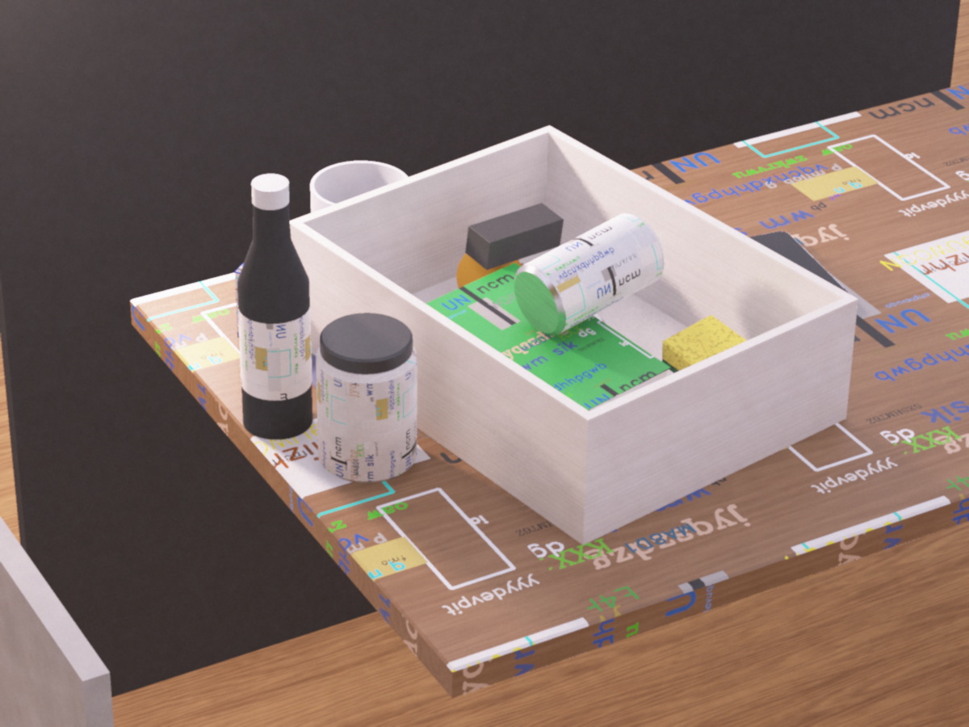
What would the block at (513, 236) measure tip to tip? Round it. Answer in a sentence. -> Tip to tip, the block at (513, 236) measures about 0.1 metres.
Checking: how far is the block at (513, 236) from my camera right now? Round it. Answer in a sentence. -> The camera is separated from the block at (513, 236) by 2.4 metres.
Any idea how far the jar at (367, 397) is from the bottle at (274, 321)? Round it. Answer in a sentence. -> A string stretched from the jar at (367, 397) to the bottle at (274, 321) would measure 0.1 metres.
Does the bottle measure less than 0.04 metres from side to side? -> no
